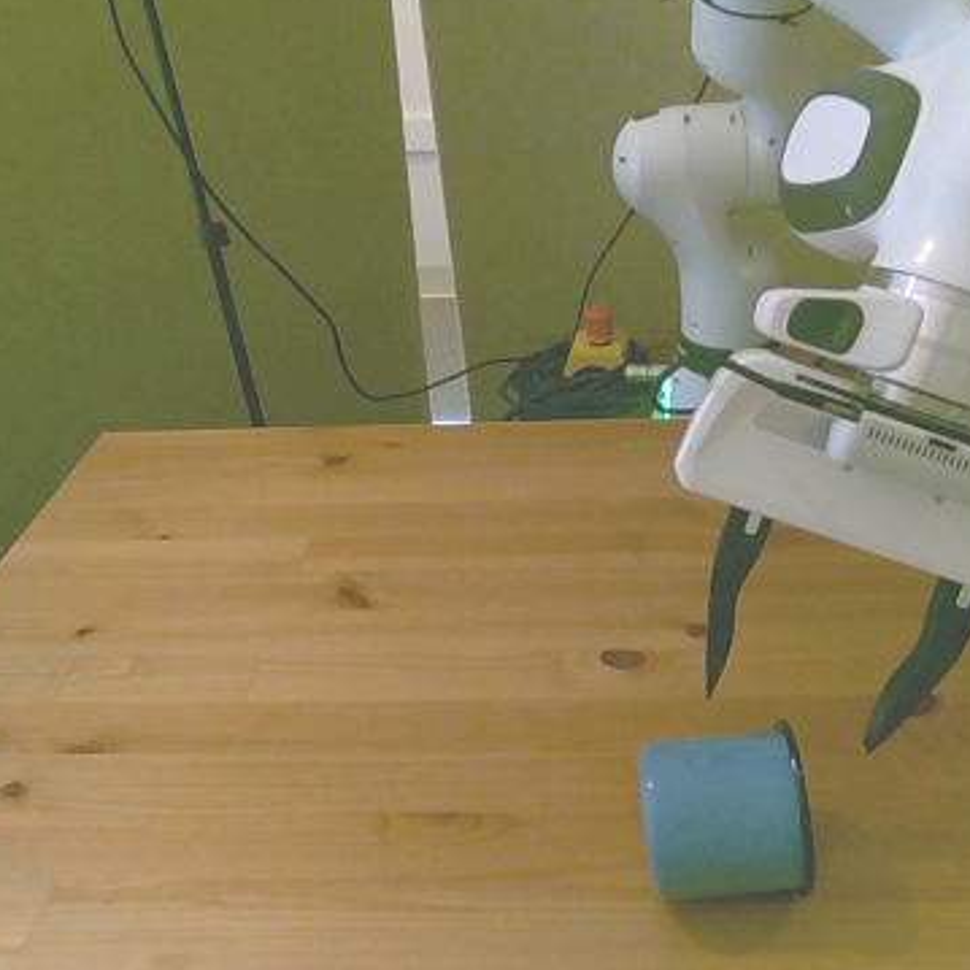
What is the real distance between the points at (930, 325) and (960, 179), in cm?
6.2
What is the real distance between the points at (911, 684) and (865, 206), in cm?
23.2
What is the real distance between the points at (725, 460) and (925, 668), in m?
0.144
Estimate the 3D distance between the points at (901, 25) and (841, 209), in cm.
22.0
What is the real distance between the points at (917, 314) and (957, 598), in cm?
14.2
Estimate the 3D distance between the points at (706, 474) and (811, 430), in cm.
5.3
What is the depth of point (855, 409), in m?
0.495
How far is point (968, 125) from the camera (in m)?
0.453
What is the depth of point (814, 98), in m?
0.539
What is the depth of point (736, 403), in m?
0.500
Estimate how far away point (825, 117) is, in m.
0.526
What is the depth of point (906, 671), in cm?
52.3
